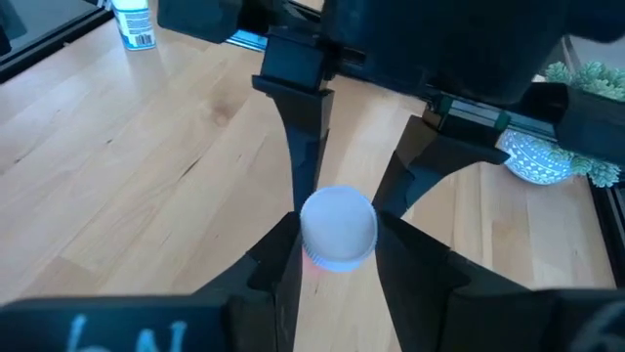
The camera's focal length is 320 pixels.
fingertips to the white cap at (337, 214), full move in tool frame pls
Left 0.002 metres, up 0.008 metres, back 0.006 metres
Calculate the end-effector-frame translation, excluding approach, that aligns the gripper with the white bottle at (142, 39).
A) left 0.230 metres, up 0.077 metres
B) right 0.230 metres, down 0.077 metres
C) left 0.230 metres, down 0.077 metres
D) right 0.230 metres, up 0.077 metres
A)
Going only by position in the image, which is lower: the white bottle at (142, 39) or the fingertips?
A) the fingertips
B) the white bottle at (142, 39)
A)
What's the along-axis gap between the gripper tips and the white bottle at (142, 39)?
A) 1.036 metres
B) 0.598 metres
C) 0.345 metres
C)
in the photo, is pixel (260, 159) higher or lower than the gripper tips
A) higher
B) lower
A)
